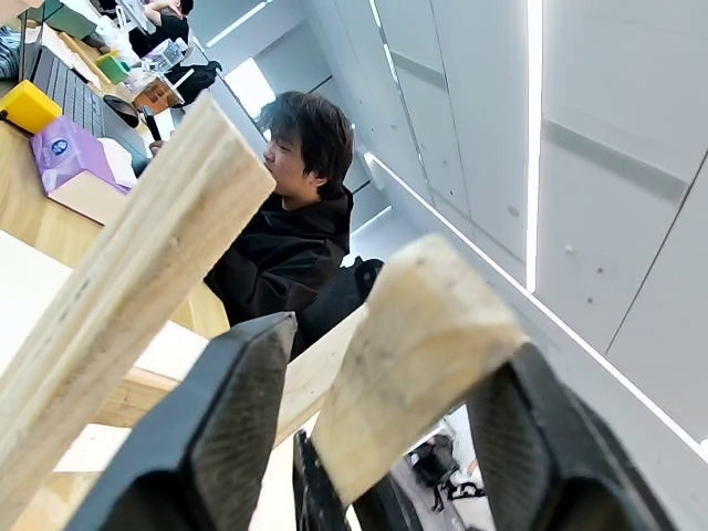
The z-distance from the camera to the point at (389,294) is 0.074 m.
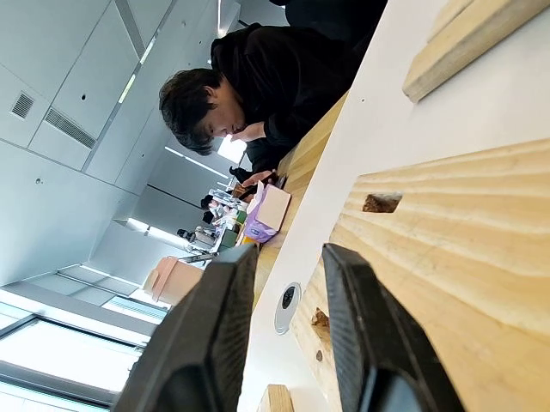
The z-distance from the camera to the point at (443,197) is 0.122 m.
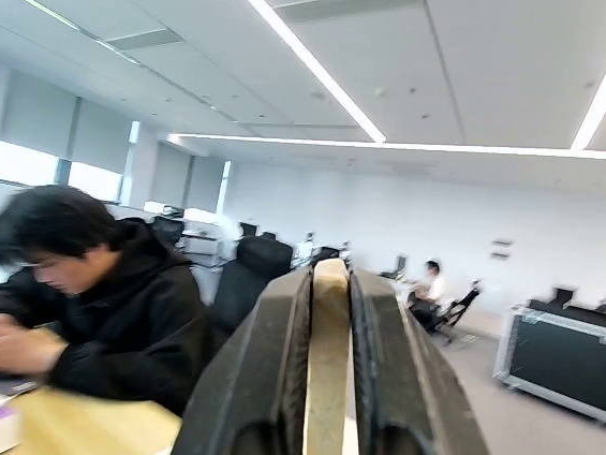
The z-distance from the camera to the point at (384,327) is 0.063 m.
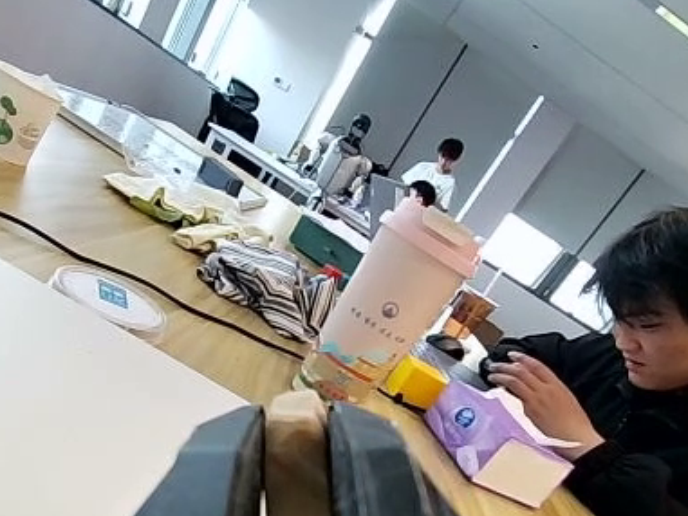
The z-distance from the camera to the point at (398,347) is 0.434 m.
